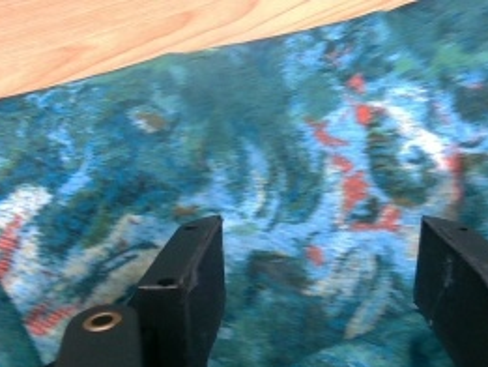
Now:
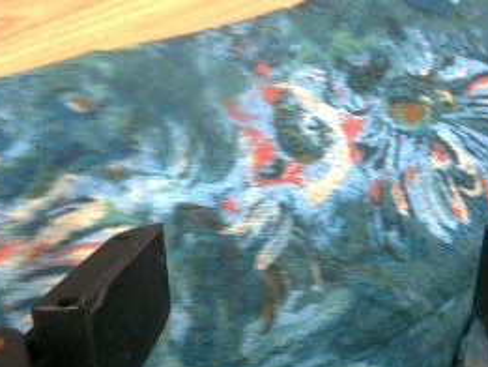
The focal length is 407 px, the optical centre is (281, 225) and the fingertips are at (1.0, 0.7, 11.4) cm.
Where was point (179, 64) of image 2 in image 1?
[263, 73]
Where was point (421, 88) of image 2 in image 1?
out of view
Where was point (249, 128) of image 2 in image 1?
[338, 155]
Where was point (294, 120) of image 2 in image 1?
[390, 149]
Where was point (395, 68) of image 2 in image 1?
out of view
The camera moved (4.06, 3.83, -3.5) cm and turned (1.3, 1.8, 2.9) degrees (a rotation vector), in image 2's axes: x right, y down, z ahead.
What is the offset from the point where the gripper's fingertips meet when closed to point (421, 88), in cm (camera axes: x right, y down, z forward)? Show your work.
In image 1: out of view, so can't triangulate
Depth ≈ 19.8 cm
Right of the camera = (x − centre x) × depth ÷ focal length = (421 − 281) × 19.8 ÷ 407 = 6.8 cm
Down from the camera = (y − centre y) × depth ÷ focal length = (88 − 225) × 19.8 ÷ 407 = -6.7 cm
From the fingertips = (right, down, depth) − fingertips = (6.8, -6.7, 19.8) − (1.0, 0.7, 11.4) = (5.8, -7.4, 8.4) cm
Between the fingers? no
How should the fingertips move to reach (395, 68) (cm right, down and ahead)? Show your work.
In image 1: out of view, so can't triangulate
Depth ≈ 20.4 cm
Right of the camera = (x − centre x) × depth ÷ focal length = (395 − 281) × 20.4 ÷ 407 = 5.7 cm
Down from the camera = (y − centre y) × depth ÷ focal length = (68 − 225) × 20.4 ÷ 407 = -7.9 cm
From the fingertips = (right, down, depth) − fingertips = (5.7, -7.9, 20.4) − (1.0, 0.7, 11.4) = (4.7, -8.6, 9.0) cm
Between the fingers? no
